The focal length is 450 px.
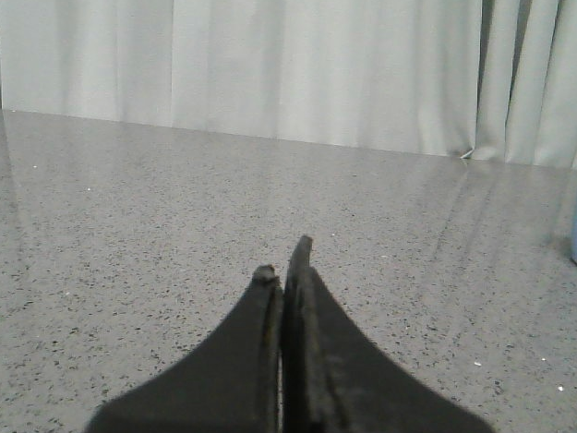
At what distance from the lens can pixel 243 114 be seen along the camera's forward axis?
771 mm

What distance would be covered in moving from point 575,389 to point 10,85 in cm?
85.8

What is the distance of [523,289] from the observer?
36.1cm

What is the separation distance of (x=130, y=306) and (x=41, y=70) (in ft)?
2.051

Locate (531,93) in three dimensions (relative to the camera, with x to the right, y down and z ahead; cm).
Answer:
(40.5, -20.5, 75.2)

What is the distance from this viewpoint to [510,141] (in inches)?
30.82

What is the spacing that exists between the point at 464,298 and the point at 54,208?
361 mm

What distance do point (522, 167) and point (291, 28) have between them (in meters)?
0.451

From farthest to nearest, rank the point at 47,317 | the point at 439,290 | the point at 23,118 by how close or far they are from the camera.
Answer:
the point at 23,118 → the point at 439,290 → the point at 47,317

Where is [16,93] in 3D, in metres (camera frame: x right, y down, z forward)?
(-0.458, -0.207, 0.761)

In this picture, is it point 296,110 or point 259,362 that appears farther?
point 296,110

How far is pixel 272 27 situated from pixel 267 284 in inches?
26.92

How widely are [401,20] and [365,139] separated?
0.198 meters

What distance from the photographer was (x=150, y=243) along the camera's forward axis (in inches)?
14.59

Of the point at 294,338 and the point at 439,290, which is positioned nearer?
the point at 294,338

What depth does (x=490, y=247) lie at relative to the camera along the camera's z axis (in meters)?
0.432

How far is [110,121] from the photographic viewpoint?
780mm

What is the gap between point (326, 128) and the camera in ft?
2.568

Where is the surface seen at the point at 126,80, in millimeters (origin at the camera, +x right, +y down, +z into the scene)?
(-268, -226, 749)

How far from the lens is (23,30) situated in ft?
2.354

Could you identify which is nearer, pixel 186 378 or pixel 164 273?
pixel 186 378

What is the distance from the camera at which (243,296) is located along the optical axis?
0.343ft

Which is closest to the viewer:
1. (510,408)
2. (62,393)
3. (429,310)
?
(62,393)
